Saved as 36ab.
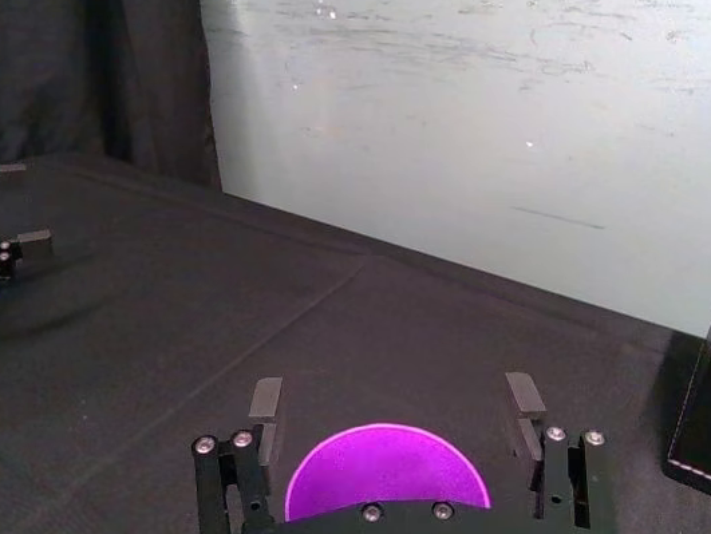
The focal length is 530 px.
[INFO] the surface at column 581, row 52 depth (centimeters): 58
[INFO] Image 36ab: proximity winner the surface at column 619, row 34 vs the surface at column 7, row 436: surface at column 7, row 436
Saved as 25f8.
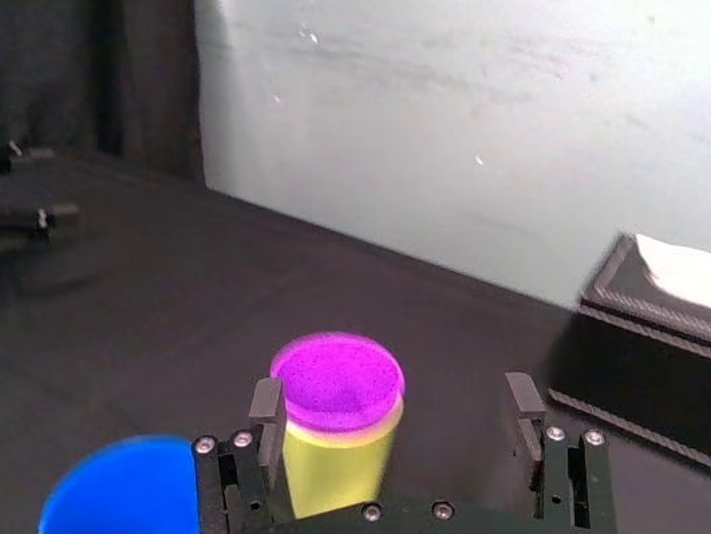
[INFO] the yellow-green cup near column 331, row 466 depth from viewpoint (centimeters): 24
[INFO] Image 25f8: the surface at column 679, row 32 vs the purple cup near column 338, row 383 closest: purple cup near column 338, row 383
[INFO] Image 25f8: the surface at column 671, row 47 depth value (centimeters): 58
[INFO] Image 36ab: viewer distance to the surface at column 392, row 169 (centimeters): 80
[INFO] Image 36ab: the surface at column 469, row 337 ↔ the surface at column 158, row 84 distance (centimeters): 64
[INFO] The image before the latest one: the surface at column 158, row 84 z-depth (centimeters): 79
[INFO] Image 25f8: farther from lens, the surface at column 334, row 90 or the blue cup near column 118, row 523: surface at column 334, row 90
